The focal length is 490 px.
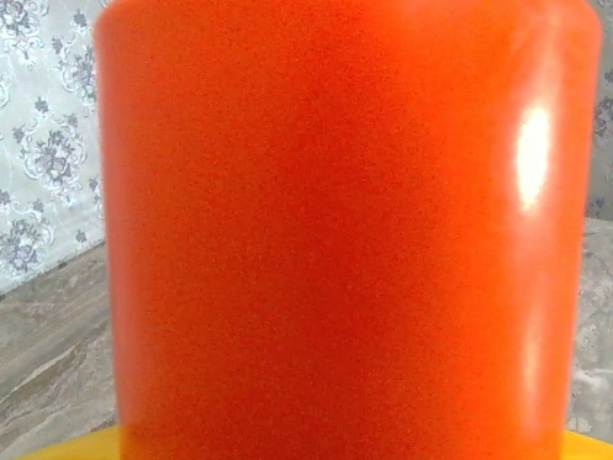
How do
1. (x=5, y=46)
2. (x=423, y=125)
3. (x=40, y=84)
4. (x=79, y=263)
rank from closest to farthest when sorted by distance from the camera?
(x=423, y=125)
(x=5, y=46)
(x=40, y=84)
(x=79, y=263)

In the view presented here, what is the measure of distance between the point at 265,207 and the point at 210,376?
0.68 inches

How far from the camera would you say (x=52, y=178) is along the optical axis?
1.503 ft

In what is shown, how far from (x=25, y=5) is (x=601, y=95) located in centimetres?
58.6

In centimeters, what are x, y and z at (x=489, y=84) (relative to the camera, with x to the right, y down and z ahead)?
(1.6, -1.3, 4.2)

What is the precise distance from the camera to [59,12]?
0.439 meters

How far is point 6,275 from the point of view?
0.436 m

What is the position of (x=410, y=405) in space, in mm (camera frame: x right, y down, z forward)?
(10, 16, 44)

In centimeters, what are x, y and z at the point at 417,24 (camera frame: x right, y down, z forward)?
(0.9, -1.7, 4.1)

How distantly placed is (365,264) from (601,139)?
24.95 inches

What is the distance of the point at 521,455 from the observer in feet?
0.153

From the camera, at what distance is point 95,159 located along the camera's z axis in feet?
1.625

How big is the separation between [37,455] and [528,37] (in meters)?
0.081

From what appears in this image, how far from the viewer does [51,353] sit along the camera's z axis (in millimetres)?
361

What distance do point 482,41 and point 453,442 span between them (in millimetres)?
37

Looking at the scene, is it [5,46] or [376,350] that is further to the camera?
[5,46]

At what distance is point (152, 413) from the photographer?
0.050 metres

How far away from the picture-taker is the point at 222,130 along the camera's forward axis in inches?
1.71

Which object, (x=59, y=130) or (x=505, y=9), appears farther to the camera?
(x=59, y=130)

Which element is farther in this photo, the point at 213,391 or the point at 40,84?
the point at 40,84

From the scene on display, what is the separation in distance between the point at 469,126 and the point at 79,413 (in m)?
0.335

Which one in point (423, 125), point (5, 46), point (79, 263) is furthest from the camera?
point (79, 263)

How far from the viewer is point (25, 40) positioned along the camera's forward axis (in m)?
0.418
